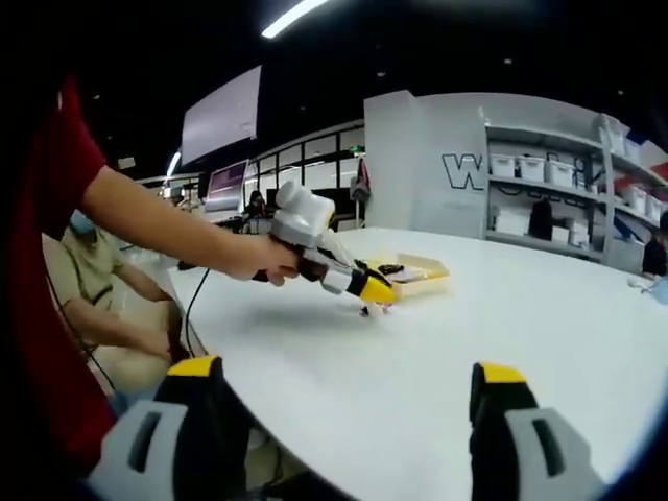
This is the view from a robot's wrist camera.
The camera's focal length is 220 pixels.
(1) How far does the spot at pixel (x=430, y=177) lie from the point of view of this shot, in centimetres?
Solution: Looks like 249.2 cm.
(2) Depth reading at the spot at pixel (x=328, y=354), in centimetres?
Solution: That's 22.7 cm.
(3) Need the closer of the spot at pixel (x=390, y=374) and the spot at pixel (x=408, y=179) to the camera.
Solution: Going with the spot at pixel (x=390, y=374).
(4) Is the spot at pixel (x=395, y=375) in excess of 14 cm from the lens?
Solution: Yes.
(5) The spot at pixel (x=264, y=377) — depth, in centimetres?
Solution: I'd estimate 18.5 cm.
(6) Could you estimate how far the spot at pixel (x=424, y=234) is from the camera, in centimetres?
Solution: That's 114.0 cm.
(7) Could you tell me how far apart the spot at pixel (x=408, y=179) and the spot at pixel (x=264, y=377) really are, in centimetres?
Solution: Straight line: 268.4 cm.
